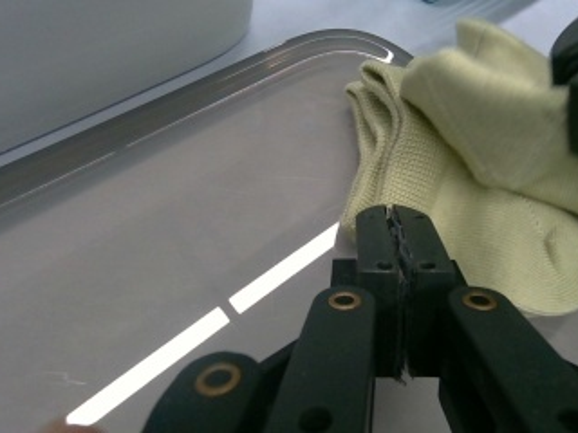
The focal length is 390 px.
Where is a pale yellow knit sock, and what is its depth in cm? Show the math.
Location: (528, 251)
Opposite edges: (358, 137), (570, 311)
Size in pixels = sqrt((570 - 358)^2 + (311 - 137)^2) = 274 px
Real size: about 8.2 cm
Depth = focal length * real size / size in pixels = 390 * 8.2 / 274 = 11.7 cm
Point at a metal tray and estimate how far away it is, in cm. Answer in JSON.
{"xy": [132, 226], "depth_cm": 11.5}
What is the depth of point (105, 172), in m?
0.121
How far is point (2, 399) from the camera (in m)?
0.091
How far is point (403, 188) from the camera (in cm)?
11.0
